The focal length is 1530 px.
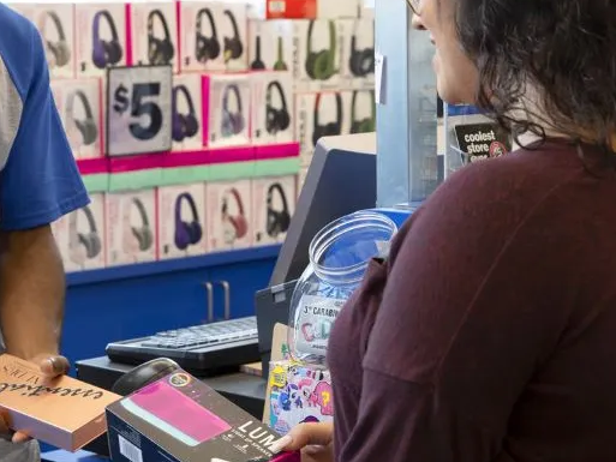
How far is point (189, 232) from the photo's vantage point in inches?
209

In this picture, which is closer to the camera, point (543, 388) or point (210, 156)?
point (543, 388)

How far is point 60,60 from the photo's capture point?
192 inches

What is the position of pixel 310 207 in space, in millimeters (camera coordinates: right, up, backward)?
(4, 42, -2689)

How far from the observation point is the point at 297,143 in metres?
5.60

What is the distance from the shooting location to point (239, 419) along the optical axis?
192 centimetres

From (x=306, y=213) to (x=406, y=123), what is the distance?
1.21 feet

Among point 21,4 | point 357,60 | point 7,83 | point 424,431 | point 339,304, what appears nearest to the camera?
point 424,431

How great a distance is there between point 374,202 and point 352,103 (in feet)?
10.1

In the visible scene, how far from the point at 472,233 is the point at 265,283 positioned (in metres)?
4.57

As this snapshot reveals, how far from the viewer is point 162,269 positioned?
5225mm

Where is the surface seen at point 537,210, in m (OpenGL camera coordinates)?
(0.19, 0.02, -1.28)

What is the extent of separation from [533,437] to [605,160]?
9.7 inches

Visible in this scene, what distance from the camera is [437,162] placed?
2.41m

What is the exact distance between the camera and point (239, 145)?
5.42 metres

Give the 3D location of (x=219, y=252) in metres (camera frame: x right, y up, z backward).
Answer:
(-0.31, -0.08, -5.41)

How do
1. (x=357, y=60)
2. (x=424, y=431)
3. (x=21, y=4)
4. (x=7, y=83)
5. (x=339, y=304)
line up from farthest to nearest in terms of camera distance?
(x=357, y=60), (x=21, y=4), (x=7, y=83), (x=339, y=304), (x=424, y=431)

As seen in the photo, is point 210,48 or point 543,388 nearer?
point 543,388

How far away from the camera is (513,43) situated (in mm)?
1354

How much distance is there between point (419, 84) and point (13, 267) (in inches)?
28.2

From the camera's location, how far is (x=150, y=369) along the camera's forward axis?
2.19 metres

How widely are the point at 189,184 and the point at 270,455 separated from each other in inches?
138

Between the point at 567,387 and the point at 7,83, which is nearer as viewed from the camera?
the point at 567,387
